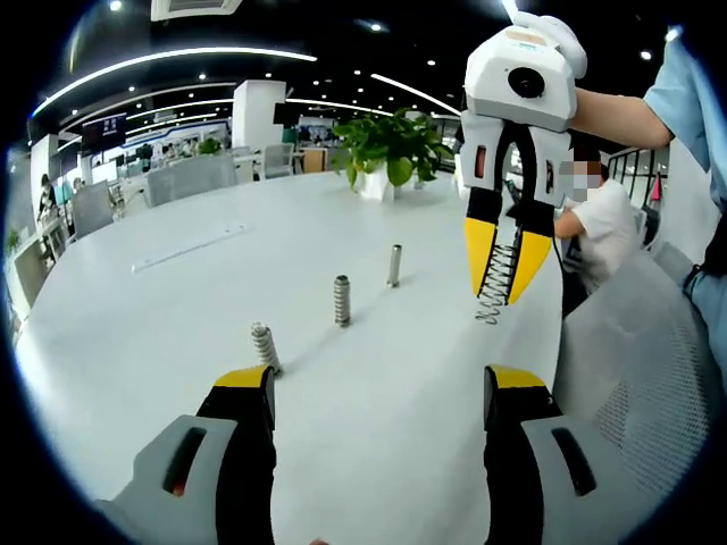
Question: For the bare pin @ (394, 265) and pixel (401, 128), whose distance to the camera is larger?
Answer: pixel (401, 128)

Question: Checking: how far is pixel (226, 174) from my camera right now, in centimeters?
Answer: 89.4

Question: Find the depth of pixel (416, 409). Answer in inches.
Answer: 6.6

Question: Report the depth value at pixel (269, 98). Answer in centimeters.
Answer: 399.2

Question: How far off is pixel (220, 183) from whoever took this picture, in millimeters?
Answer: 881

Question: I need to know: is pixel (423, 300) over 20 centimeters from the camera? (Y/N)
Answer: Y

